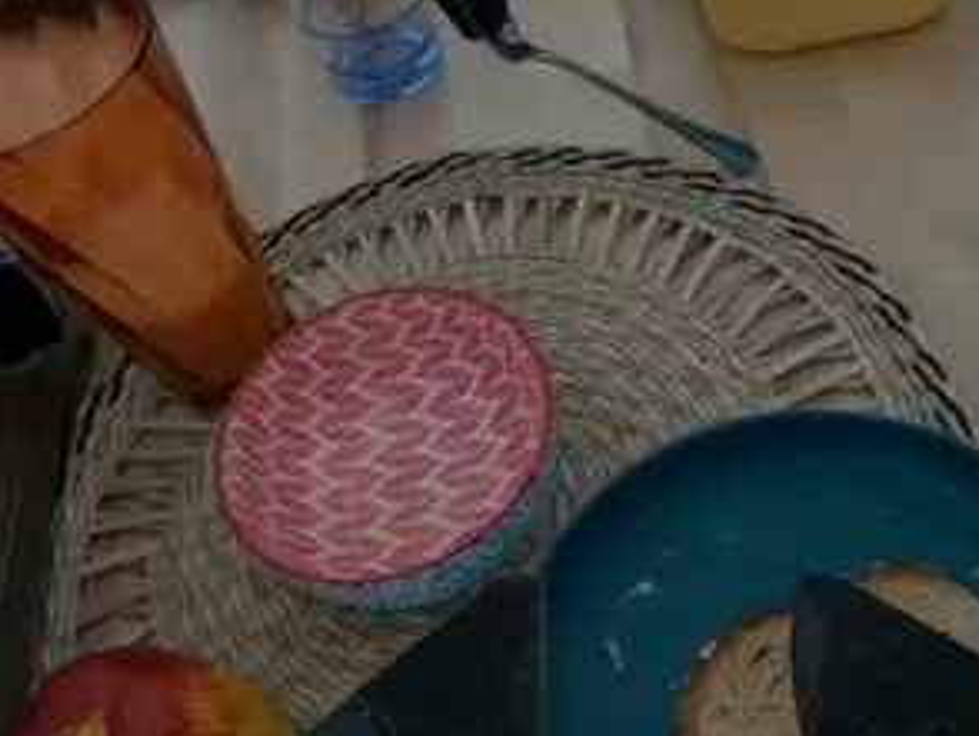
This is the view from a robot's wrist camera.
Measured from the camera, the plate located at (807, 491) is 381 mm away.
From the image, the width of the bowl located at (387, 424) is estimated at 120 mm.
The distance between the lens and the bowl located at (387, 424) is 373 mm.
